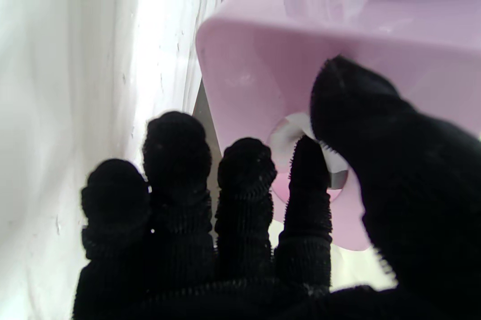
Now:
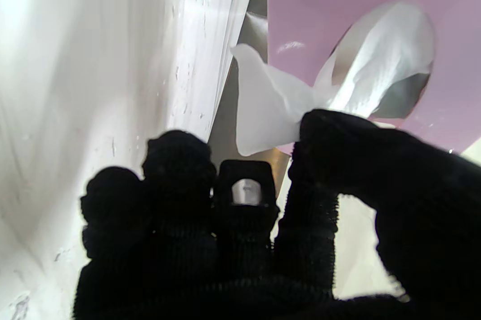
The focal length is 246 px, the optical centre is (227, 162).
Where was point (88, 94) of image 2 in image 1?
[24, 182]
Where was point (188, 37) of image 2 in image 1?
[144, 97]
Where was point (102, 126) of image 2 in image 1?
[43, 208]
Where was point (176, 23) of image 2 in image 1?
[128, 88]
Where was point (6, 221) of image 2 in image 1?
out of view
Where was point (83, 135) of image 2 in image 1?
[19, 224]
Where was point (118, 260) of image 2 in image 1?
on the gripper
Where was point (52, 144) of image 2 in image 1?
out of view
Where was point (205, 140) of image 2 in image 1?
hidden
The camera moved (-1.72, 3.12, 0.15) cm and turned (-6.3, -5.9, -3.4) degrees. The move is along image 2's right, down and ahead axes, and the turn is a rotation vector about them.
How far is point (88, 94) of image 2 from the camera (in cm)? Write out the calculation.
Match in image 1: (24, 182)
Lens distortion: small
Without the rotation = (24, 182) rotated by (6.3, 5.9, 3.4) degrees = (63, 144)
Shift in y = 144 - 94 = 50 px
Pixels from centre = 144 - 162 = -18 px
Depth = (focal length × move down - pixels from centre × move ahead) / shift = (246 × 3.12 - (-18) × 0.15) / 50 = (767.52 - (-2.7)) / 50 = 770.22 / 50 = 15.4 cm
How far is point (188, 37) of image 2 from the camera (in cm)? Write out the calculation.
Match in image 1: (144, 97)
Lens distortion: small
Without the rotation = (144, 97) rotated by (6.3, 5.9, 3.4) degrees = (174, 65)
Shift in y = 65 - 37 = 28 px
Pixels from centre = 65 - 162 = -97 px
Depth = (focal length × move down - pixels from centre × move ahead) / shift = (246 × 3.12 - (-97) × 0.15) / 28 = (767.52 - (-14.55)) / 28 = 782.07 / 28 = 27.9 cm
